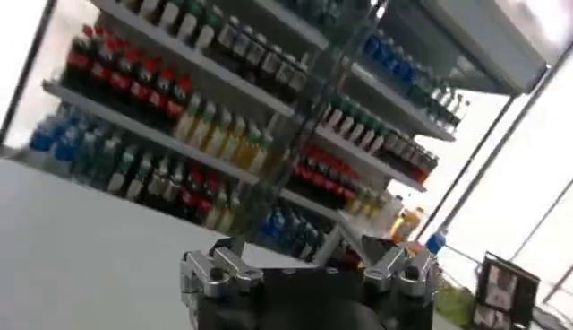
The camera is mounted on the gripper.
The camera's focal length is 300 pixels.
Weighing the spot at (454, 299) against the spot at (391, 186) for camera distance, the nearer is the spot at (454, 299).
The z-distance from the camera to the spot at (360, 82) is 4.8ft.
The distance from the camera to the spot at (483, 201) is 9.1ft.
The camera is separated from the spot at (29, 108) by 3.8ft.
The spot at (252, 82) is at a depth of 4.3ft.
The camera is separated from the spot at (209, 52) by 4.0ft.
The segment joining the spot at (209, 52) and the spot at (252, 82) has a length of 0.7ft.
